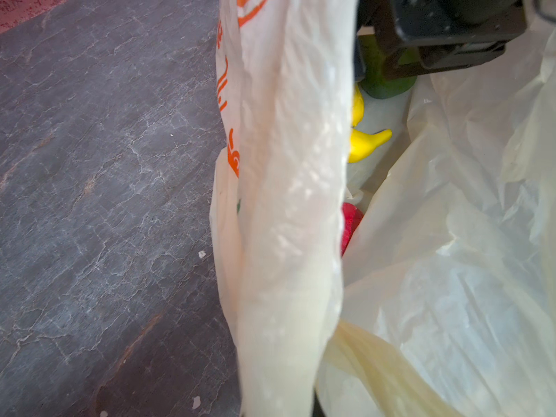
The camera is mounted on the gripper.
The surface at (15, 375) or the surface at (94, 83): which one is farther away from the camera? The surface at (94, 83)
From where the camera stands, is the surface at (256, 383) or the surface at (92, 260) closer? The surface at (256, 383)
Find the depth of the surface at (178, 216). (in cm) 25.5 cm
